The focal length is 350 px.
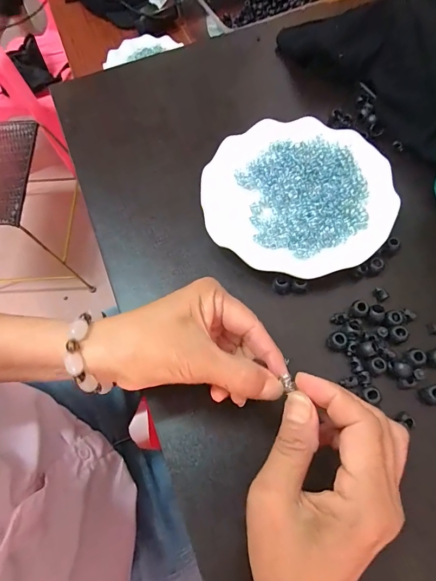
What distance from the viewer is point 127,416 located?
19.33 inches

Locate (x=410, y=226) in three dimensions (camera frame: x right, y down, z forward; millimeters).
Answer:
(202, -68, 369)

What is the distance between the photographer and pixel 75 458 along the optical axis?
0.345 meters

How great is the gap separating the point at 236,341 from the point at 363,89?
0.350 m

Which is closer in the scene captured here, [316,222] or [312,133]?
[316,222]

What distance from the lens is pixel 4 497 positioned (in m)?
0.243

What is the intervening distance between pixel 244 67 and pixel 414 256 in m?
0.311

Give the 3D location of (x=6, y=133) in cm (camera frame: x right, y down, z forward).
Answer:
(-57.7, -42.9, 93.1)

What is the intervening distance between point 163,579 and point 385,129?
54.7 centimetres

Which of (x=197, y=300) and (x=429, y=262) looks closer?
(x=197, y=300)

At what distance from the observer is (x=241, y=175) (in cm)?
36.3

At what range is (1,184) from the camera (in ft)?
2.889

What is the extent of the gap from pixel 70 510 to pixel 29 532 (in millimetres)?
60

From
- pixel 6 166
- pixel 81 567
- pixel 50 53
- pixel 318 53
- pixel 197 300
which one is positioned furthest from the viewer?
pixel 50 53

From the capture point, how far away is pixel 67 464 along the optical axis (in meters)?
0.333

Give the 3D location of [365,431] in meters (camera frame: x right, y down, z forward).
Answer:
(0.078, 0.074, 0.188)

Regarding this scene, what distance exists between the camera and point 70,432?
0.374 m

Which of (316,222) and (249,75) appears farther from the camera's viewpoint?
(249,75)

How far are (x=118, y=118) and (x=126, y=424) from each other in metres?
0.401

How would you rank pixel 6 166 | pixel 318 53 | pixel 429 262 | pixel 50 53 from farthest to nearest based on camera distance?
pixel 50 53, pixel 6 166, pixel 318 53, pixel 429 262

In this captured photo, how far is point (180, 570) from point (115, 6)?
3.538ft

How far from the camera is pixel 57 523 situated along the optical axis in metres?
0.288

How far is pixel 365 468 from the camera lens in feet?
0.590
